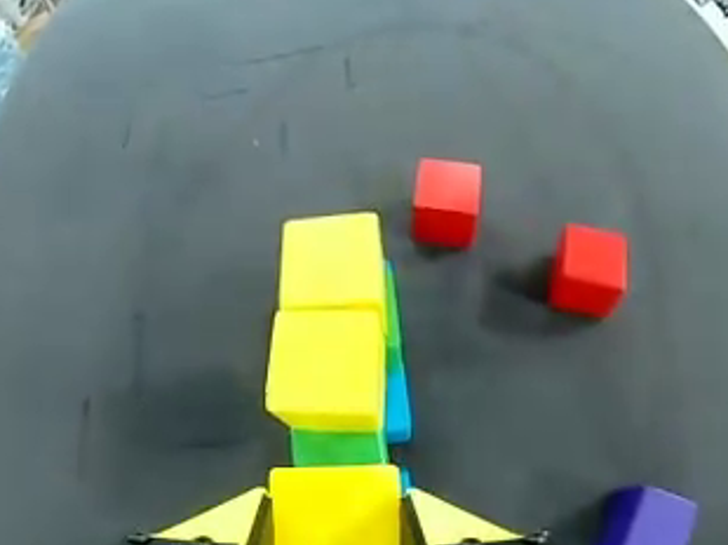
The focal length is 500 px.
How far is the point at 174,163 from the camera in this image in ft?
0.983

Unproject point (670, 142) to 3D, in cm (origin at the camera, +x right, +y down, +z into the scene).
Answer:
(20.3, -8.9, 27.5)

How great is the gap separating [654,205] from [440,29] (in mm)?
200

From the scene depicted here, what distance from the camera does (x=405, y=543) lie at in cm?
9.5

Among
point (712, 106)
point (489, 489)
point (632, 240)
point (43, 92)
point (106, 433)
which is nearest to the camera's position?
point (489, 489)

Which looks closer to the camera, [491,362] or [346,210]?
[491,362]

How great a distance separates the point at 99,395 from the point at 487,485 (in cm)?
19.8

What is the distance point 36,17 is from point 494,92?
278.5 centimetres

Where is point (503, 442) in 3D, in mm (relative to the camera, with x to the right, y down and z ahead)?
(62, 74, 202)

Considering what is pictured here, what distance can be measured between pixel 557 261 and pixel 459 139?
0.100 m

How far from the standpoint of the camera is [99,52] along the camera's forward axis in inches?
15.25

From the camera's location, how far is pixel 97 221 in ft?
0.933

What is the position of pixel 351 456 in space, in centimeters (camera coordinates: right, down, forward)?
(-0.3, 5.3, 13.7)

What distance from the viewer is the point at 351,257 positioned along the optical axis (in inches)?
5.87

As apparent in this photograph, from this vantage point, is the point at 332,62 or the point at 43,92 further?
the point at 43,92

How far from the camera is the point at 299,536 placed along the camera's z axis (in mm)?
100

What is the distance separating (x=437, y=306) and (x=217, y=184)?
5.92 inches

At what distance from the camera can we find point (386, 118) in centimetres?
29.8

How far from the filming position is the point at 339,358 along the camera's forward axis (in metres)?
0.134

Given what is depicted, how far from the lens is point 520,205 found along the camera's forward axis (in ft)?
0.851

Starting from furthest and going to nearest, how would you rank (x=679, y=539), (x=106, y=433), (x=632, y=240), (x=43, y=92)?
1. (x=43, y=92)
2. (x=632, y=240)
3. (x=106, y=433)
4. (x=679, y=539)

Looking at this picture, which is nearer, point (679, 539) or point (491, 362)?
point (679, 539)

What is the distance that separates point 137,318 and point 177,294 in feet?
0.086
